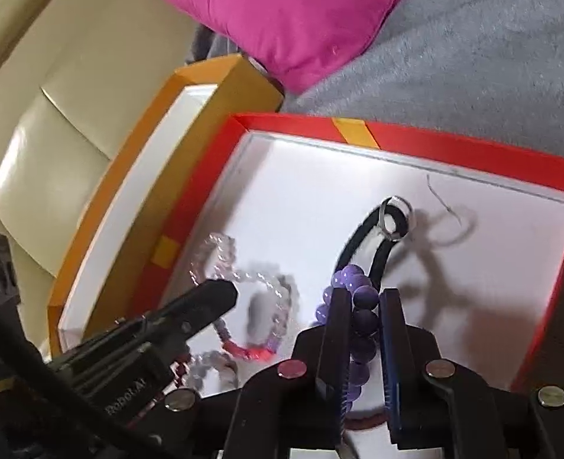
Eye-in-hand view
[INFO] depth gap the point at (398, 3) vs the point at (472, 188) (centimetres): 12
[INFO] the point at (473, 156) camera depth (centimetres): 14
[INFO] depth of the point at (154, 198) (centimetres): 28
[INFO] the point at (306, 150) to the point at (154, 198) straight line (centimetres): 13
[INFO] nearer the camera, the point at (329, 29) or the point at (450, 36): point at (450, 36)
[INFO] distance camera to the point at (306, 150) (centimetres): 24
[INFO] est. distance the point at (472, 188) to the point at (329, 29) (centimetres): 19
